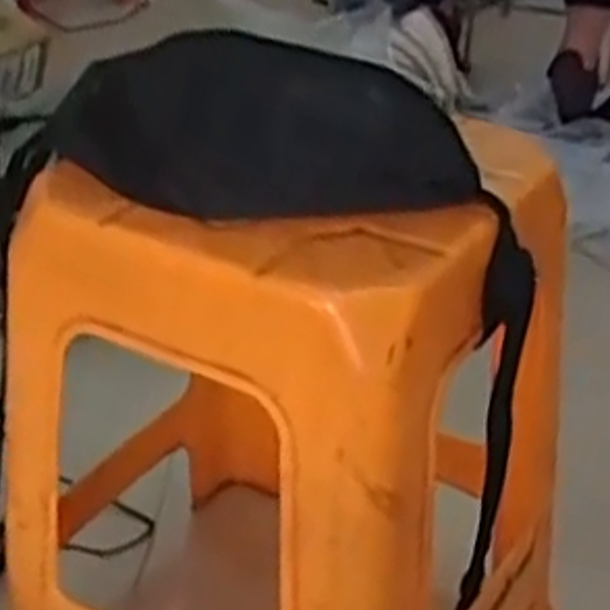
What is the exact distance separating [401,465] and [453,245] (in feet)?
0.439

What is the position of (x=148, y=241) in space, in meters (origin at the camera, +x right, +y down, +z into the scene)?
(-0.095, -0.038, 0.713)

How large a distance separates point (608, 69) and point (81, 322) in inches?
73.82

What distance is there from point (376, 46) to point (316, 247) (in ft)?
4.651

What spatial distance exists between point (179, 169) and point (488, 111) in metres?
1.516

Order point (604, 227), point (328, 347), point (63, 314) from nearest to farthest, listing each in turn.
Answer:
point (328, 347) < point (63, 314) < point (604, 227)

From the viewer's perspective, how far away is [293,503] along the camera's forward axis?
70.0cm

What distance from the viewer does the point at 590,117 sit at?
78.74 inches

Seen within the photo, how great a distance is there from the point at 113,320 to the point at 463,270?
219 millimetres

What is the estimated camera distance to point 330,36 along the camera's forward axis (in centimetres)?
198.6

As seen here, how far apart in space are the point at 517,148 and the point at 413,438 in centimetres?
22.7

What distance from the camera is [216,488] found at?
1267 mm

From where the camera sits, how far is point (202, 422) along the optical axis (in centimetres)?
122.3

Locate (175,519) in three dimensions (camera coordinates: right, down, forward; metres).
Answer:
(-0.140, 0.232, 1.252)

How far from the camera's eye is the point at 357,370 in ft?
2.189

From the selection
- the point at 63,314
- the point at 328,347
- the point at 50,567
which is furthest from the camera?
the point at 50,567

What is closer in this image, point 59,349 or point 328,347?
point 328,347

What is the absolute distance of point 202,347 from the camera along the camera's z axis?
2.325 ft

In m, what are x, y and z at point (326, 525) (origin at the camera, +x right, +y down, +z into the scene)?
(0.013, 0.132, 0.697)

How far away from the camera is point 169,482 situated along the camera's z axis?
1196mm

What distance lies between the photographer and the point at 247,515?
129.2 cm

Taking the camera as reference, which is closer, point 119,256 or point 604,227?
point 119,256

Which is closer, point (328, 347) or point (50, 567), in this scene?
point (328, 347)
